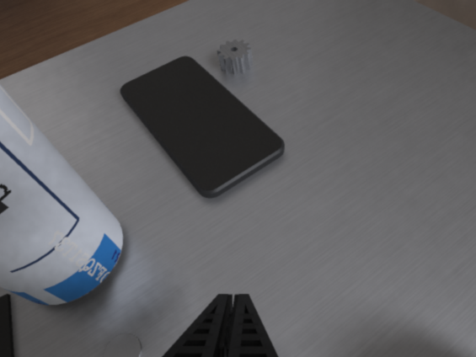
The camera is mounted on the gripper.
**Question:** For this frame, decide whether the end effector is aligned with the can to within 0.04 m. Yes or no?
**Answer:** No

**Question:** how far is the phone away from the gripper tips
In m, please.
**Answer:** 0.164

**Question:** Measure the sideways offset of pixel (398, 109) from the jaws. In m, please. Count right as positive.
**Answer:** 0.117

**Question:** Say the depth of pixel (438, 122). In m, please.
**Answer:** 0.255

